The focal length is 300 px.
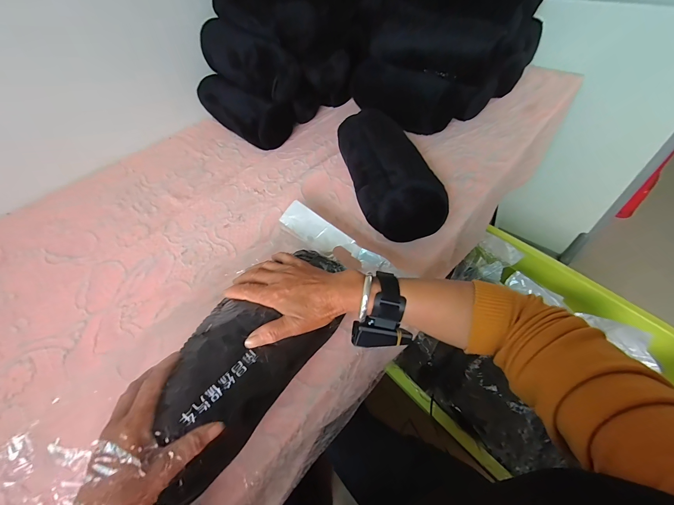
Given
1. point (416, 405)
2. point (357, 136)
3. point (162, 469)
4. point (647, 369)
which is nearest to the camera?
point (647, 369)

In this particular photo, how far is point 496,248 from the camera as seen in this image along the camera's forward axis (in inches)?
28.57

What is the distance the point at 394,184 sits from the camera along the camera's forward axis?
489mm

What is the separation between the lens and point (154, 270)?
537 millimetres

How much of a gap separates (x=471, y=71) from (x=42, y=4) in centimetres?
98.0

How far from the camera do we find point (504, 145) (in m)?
0.688

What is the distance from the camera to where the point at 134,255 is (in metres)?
0.561

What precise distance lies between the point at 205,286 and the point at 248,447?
25.8cm

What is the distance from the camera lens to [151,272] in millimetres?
537

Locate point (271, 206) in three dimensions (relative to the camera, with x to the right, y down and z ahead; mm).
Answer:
(-138, -98, 627)

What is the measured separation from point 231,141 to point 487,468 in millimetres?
923

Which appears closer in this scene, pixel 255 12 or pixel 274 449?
pixel 274 449

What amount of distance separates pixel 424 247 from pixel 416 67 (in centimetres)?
48.9

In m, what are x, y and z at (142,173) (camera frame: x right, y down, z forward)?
(-0.476, -0.192, 0.726)

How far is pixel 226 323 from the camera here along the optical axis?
333mm

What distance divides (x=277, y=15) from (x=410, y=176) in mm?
486

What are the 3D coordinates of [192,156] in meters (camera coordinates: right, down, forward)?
(-0.369, -0.245, 0.758)

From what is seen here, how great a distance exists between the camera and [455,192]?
604 mm

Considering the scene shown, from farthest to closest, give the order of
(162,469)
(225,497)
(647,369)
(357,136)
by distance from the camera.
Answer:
(357,136)
(225,497)
(162,469)
(647,369)

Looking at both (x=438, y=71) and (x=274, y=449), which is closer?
(x=274, y=449)

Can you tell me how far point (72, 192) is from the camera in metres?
0.699

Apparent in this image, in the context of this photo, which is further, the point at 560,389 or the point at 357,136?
the point at 357,136

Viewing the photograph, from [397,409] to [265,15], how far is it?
35.97 inches
